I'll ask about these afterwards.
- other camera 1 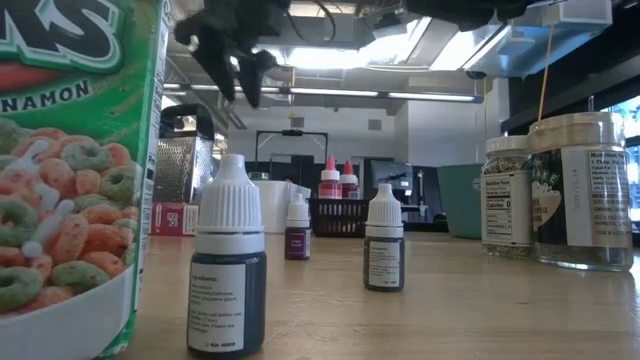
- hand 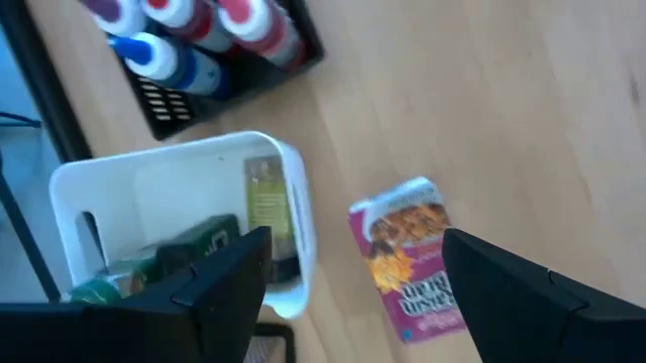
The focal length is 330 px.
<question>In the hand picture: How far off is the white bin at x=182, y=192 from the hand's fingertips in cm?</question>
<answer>From the end effector fingertips to the white bin at x=182, y=192 it is 26.7 centimeters.</answer>
